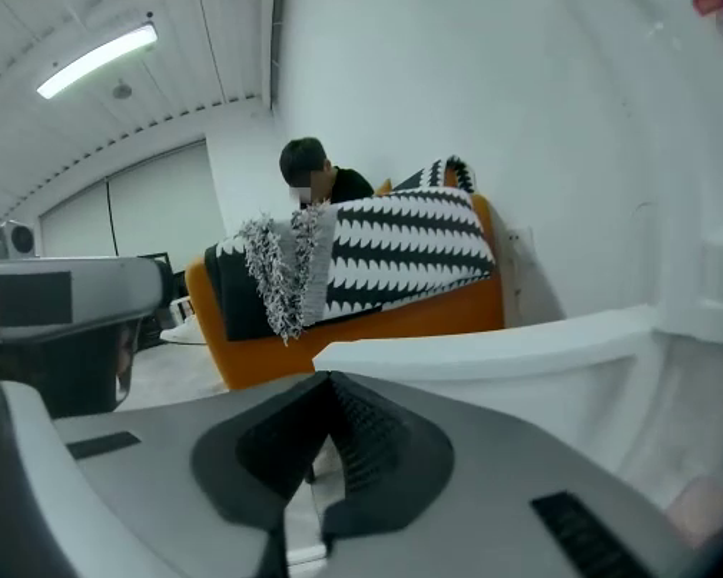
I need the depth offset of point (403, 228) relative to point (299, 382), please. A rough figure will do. Approximately 10 inches.
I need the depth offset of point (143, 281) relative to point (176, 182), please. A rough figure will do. Approximately -79 inches.
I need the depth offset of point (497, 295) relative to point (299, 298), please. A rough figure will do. Approximately 10 inches.
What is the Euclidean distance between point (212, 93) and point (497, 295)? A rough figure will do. Approximately 138 inches.
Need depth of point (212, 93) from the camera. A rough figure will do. Approximately 66 inches.
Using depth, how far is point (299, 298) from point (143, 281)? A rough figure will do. Approximately 9 inches.
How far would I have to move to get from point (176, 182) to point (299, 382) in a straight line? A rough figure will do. Approximately 136 inches.
